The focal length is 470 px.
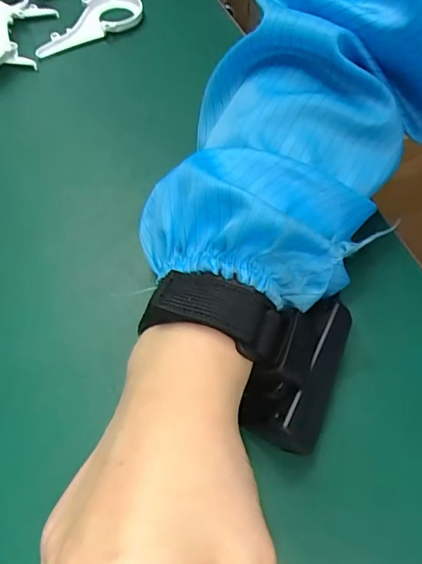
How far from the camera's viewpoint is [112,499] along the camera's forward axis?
163 millimetres

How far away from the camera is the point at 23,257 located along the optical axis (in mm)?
506

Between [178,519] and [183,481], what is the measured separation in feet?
0.039

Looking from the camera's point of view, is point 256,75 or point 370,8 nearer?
point 370,8

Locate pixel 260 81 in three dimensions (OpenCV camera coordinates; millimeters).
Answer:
(26, -106, 249)

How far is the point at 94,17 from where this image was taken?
1.288 feet

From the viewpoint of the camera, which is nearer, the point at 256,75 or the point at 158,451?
the point at 158,451

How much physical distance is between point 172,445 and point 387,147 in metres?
0.181

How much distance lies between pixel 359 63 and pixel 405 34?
2.5 cm

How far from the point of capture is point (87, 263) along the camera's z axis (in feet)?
1.740

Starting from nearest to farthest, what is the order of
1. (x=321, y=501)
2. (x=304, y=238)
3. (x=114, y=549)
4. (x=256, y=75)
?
(x=114, y=549), (x=304, y=238), (x=321, y=501), (x=256, y=75)

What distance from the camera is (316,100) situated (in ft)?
0.776

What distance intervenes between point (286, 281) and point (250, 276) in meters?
0.019

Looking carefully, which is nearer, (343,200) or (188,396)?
(188,396)

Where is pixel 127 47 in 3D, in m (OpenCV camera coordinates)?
(-0.068, -0.190, 0.386)

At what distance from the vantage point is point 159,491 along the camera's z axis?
0.160 m

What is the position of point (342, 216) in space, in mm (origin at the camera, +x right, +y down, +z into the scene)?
(65, -32, 230)

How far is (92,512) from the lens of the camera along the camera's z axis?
16.5 centimetres

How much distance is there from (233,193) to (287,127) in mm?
58

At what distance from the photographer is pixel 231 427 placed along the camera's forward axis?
18.0 centimetres

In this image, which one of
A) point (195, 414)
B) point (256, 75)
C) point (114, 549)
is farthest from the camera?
point (256, 75)

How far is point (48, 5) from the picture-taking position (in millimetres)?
396

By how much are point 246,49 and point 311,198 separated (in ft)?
0.313
